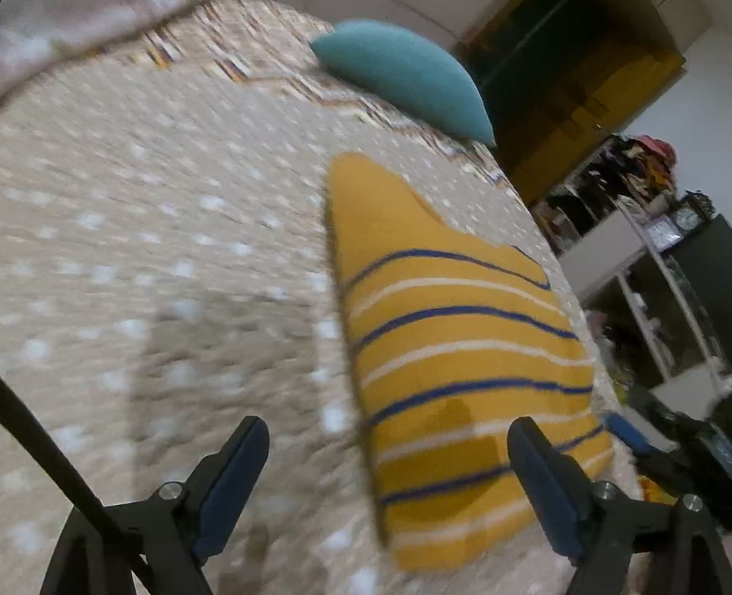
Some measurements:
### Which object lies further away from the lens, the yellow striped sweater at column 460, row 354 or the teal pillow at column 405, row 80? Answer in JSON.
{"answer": "teal pillow"}

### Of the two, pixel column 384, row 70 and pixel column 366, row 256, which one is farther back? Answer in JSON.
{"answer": "pixel column 384, row 70"}

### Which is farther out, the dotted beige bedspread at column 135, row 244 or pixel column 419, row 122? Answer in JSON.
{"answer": "pixel column 419, row 122"}

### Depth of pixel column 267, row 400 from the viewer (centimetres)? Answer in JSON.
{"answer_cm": 16.9}

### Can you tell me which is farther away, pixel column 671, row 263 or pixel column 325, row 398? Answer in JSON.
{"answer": "pixel column 671, row 263"}

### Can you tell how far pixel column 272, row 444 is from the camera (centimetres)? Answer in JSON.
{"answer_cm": 15.6}

